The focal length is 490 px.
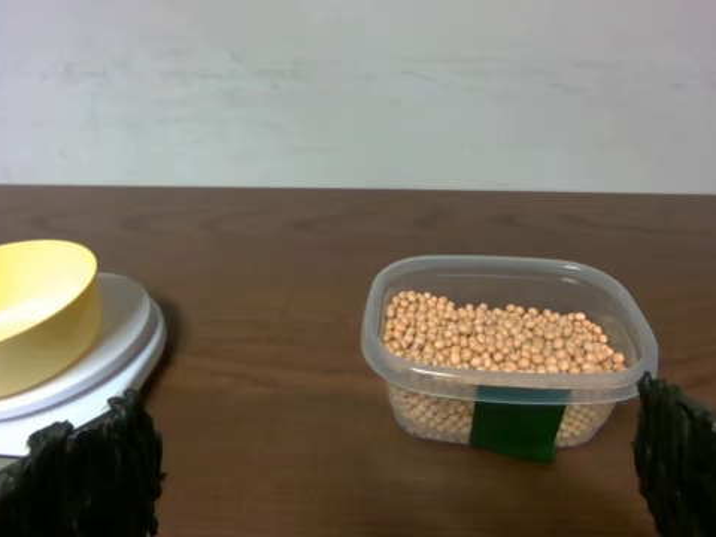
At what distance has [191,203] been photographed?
60.1 centimetres

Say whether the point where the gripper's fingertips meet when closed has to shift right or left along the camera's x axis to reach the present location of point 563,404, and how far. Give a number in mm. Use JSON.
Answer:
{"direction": "right", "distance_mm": 95}

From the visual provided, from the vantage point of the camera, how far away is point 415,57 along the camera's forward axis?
529mm

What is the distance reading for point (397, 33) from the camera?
1.704 feet

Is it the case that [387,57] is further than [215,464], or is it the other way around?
[387,57]

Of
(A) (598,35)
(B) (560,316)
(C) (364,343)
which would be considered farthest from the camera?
(A) (598,35)

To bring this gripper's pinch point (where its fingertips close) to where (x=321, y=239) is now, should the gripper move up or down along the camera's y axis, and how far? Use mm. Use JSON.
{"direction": "up", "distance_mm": 65}

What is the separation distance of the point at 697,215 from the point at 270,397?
508 mm

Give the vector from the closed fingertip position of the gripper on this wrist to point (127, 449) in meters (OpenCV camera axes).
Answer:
(-0.045, -0.003, -0.008)

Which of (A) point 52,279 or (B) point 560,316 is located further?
(A) point 52,279

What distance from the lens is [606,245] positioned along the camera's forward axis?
47.7 cm

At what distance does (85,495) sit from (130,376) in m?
0.27

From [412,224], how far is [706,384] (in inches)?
12.08

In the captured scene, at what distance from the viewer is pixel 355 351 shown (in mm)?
362

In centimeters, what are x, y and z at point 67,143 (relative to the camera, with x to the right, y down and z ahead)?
(-36.6, -15.8, 62.9)

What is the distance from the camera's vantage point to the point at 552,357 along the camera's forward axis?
0.27 metres

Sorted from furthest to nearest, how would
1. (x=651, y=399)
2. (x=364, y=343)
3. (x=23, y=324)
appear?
(x=23, y=324)
(x=364, y=343)
(x=651, y=399)

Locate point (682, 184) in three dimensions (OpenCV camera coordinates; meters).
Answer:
(0.398, -0.103, 0.568)

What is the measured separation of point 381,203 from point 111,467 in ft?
1.69

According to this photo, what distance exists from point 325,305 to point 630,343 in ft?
0.77

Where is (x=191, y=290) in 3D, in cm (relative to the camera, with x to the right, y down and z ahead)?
(-14.8, 1.9, 44.2)

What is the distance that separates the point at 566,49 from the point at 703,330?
1.059 ft

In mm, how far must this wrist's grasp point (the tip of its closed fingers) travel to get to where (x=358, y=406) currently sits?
229

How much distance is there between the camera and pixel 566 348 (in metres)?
0.28

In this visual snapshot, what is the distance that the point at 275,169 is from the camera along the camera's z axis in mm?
615

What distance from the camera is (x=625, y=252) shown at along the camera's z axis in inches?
18.26
